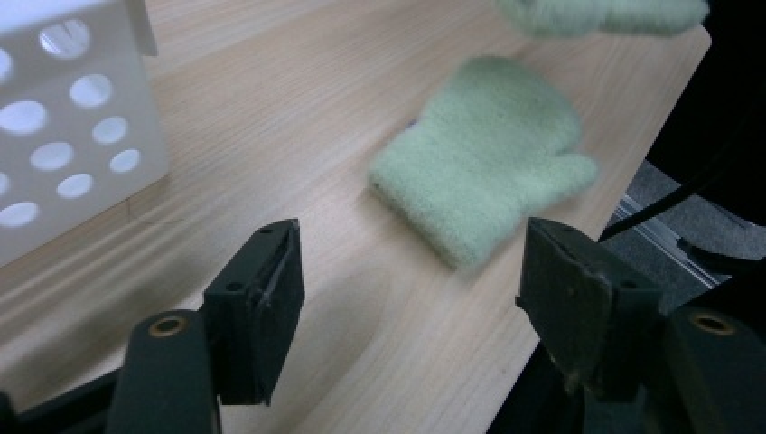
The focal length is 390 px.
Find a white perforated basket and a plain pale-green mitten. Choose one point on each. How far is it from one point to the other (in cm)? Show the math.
White perforated basket: at (84, 154), depth ≈ 10.7 cm
Plain pale-green mitten: at (483, 165), depth ≈ 16.2 cm
Gap in the image plane ≈ 12.4 cm
Depth gap = 16.2 - 10.7 = 5.5 cm
Distance = sqrt(gap in the image plane^2 + depth gap^2) = sqrt(12.4^2 + 5.5^2) = 13.6 cm
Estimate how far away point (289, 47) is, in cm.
19.5
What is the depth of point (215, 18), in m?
0.191
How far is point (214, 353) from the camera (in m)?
0.070
